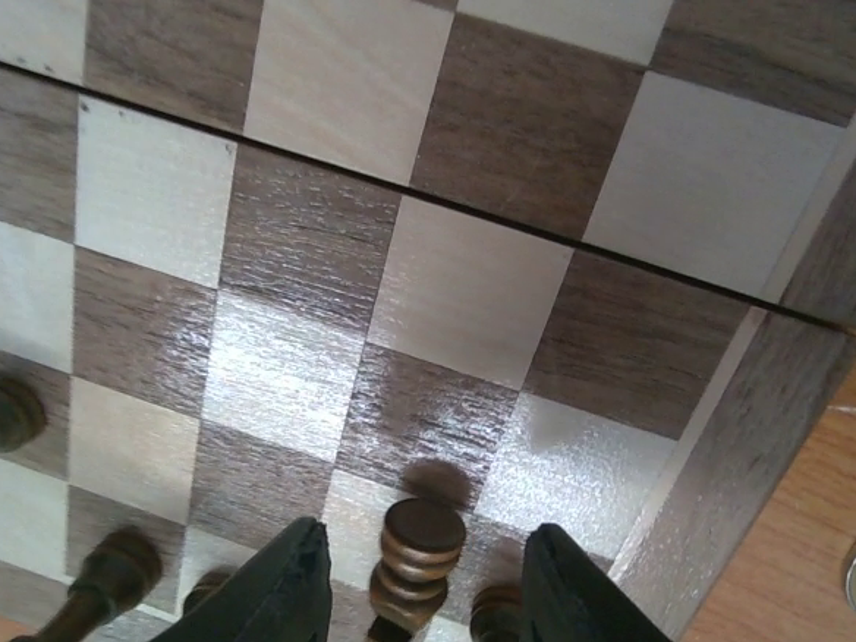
**Tell me if the tool tip is pointed at the dark turned chessman @ x=120, y=570 with no more than 40 mm of miss. Return a boolean.**
False

**State the lateral offset of the dark brown pawn @ x=494, y=614 with respect to the gripper tips.**
Laterally, the dark brown pawn @ x=494, y=614 lies away from the gripper tips by 13 mm right.

**How far back from the lens is the dark turned chessman @ x=120, y=570?**
The dark turned chessman @ x=120, y=570 has a depth from the camera of 131 mm.

